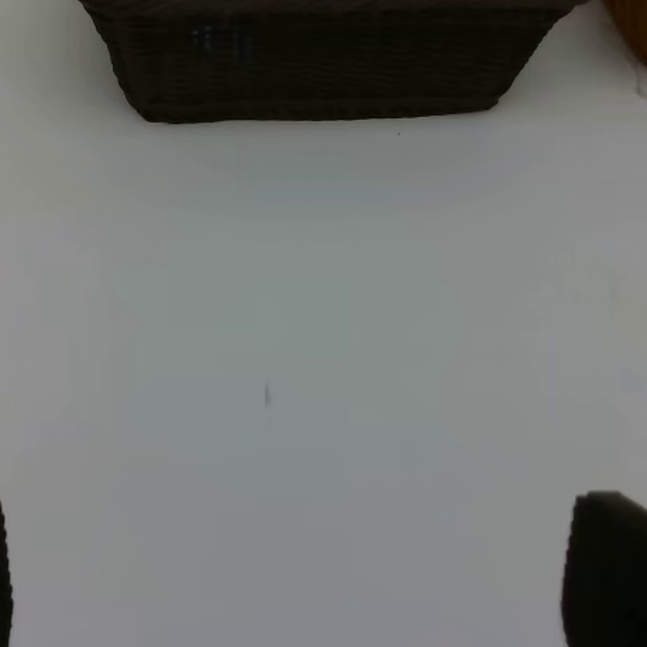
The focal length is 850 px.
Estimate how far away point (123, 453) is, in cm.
40.4
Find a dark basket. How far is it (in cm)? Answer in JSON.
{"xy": [315, 62], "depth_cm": 50.0}
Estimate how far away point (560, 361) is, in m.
0.450
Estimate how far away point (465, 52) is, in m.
0.504
